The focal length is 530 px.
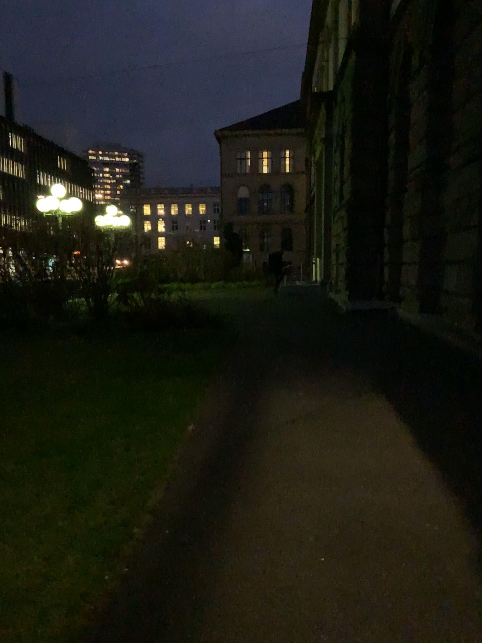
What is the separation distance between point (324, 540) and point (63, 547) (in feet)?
4.37

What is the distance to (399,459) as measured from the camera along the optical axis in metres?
3.76

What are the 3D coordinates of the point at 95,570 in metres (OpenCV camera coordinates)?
(-0.68, 1.21, 2.52)

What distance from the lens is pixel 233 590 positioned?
2.38m

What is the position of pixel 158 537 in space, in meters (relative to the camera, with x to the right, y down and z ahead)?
(-0.43, 1.18, 2.82)

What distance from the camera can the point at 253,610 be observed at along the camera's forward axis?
7.41 ft

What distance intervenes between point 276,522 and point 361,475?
84 centimetres

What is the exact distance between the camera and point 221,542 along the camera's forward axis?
9.06 ft

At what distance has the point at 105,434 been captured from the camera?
436 cm

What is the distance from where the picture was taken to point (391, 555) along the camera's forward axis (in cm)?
260

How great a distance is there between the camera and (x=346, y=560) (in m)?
2.57

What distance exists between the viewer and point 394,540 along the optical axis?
2732mm

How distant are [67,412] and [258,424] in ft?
5.77

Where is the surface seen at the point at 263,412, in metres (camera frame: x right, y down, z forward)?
(0.22, 0.90, 4.95)

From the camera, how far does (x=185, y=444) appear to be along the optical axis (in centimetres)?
419

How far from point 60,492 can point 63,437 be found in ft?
3.30
